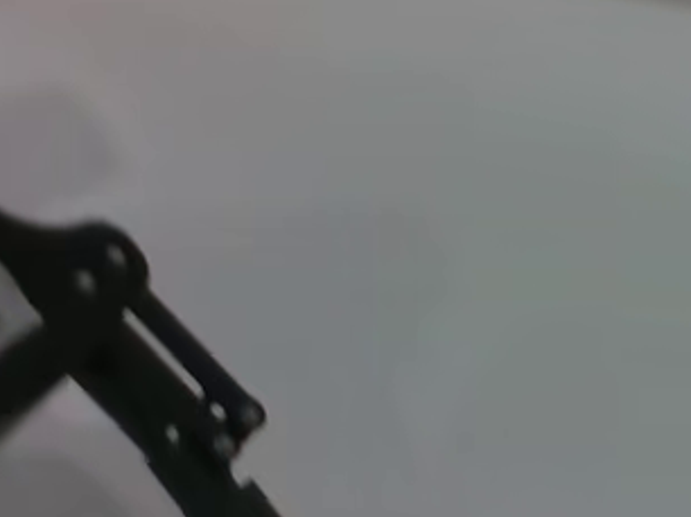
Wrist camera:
The camera is separated from pixel (416, 231) by 46 cm.
Of the two, pixel (576, 120) and pixel (181, 206), the one nearest the camera is pixel (181, 206).
When pixel (109, 461) and pixel (470, 323) are compared by distance to the camera, the closer is pixel (109, 461).
As far as I can tell, pixel (371, 258) is 44 cm from the camera.
The distance of pixel (371, 258) from pixel (181, 206) is about 6 cm.
Pixel (10, 89) is at a depth of 45 cm.
